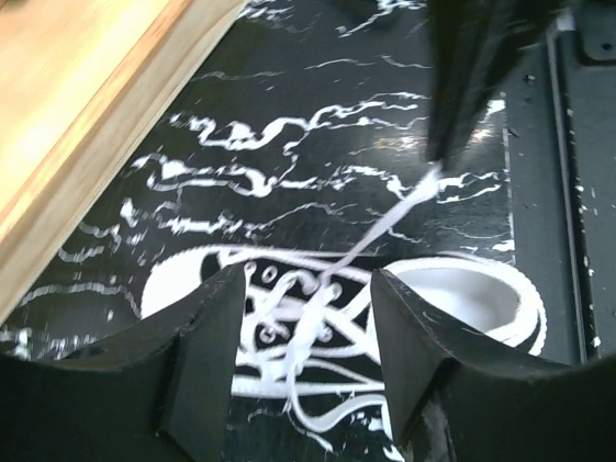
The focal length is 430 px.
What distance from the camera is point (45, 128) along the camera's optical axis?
1.206 ft

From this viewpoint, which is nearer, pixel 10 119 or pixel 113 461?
pixel 113 461

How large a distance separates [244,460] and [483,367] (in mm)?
258

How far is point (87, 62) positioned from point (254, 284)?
0.275m

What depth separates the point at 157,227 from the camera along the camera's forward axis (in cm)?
33.3

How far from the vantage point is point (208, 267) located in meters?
0.272

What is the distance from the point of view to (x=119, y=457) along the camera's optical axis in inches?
2.47

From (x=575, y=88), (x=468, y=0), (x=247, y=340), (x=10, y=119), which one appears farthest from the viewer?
(x=10, y=119)

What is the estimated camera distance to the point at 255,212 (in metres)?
0.322

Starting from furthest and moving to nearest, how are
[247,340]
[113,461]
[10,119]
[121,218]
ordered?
[10,119], [121,218], [247,340], [113,461]

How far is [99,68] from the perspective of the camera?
374mm

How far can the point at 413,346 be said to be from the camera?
89 mm

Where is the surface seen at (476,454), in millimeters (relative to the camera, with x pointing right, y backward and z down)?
(24, -62, 33)

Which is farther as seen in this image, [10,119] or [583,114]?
[10,119]

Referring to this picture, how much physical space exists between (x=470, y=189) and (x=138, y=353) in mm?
270

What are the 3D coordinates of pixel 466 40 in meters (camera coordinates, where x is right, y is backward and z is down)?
(0.037, -0.097, -0.044)

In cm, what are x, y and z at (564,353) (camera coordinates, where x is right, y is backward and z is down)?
(16.4, -27.0, 7.9)

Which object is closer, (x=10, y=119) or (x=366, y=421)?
(x=366, y=421)

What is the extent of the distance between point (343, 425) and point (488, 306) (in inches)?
4.69

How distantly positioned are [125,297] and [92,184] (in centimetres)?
9.3

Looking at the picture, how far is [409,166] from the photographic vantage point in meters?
0.309

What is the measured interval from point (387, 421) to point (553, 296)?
136 mm

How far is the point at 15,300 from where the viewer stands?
13.23 inches
